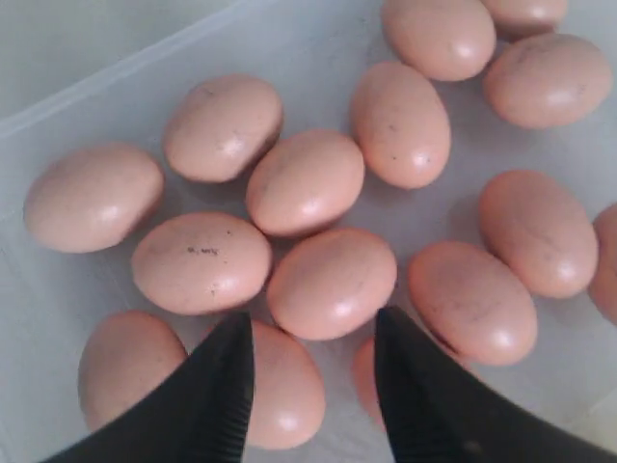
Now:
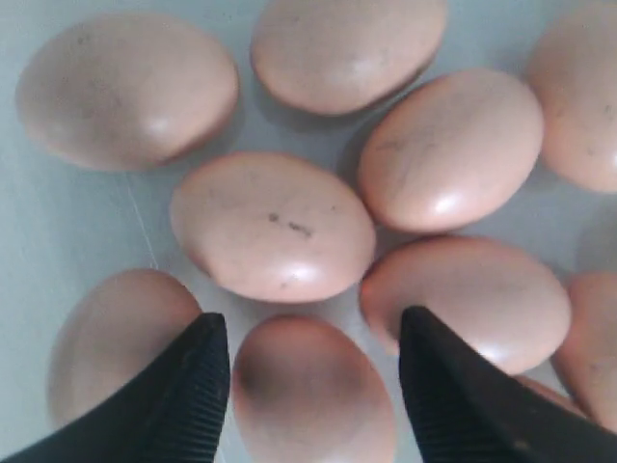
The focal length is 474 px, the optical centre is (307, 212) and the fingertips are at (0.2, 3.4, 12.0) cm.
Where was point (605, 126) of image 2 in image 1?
[394, 137]
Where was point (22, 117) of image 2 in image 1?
[28, 227]
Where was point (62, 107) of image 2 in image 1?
[52, 215]
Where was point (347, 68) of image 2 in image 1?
[217, 148]
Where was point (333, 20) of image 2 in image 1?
[200, 120]
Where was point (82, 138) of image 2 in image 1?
[67, 231]
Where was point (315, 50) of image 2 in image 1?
[195, 141]
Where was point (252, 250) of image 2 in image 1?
[181, 273]
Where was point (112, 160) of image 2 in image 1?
[89, 243]
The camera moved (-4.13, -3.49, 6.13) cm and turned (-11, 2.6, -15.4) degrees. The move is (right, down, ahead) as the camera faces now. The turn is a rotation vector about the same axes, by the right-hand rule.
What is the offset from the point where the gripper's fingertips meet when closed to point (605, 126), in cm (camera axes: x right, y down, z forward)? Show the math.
Match in image 1: (394, 137)
Lens distortion: small
Corrected for the turn = (394, 137) rotated by (11, -2.6, 15.4) degrees = (405, 66)
Shift in x = 405 − 605 = -200 px
Pixels from centre = 405 − 307 = 98 px
Depth = (focal length × move right − pixels from centre × move ahead) / shift = (474 × (-4.13) − 98 × 6.13) / (-200) = (-1957.62 − 600.74) / (-200) = -2558.36 / (-200) = 12.8 cm
Right of the camera = (x − centre x) × depth / focal length = (605 − 307) × 12.8 / 474 = 8.0 cm
Down from the camera = (y − centre y) × depth / focal length = (126 − 212) × 12.8 / 474 = -2.3 cm
From the fingertips = (right, down, depth) − fingertips = (8.0, -2.3, 12.8) − (0.2, 3.4, 12.0) = (7.8, -5.7, 0.8) cm
Would the fingertips close on that exact spot? no
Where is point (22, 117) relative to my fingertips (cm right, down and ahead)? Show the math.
Match in image 1: (28, 227)
Lens distortion: small
Corrected for the turn = (28, 227) rotated by (11, -2.6, 15.4) degrees = (9, 53)
Shift in y = 53 − 117 = -64 px
Pixels from centre = 53 − 212 = -159 px
Depth = (focal length × move down − pixels from centre × move ahead) / shift = (474 × (-3.49) − (-159) × 6.13) / (-64) = (-1654.26 − (-974.67)) / (-64) = -679.59 / (-64) = 10.6 cm
Right of the camera = (x − centre x) × depth / focal length = (22 − 307) × 10.6 / 474 = -6.4 cm
Down from the camera = (y − centre y) × depth / focal length = (117 − 212) × 10.6 / 474 = -2.1 cm
From the fingertips = (right, down, depth) − fingertips = (-6.4, -2.1, 10.6) − (0.2, 3.4, 12.0) = (-6.6, -5.5, -1.4) cm
Would the fingertips close on that exact spot? no
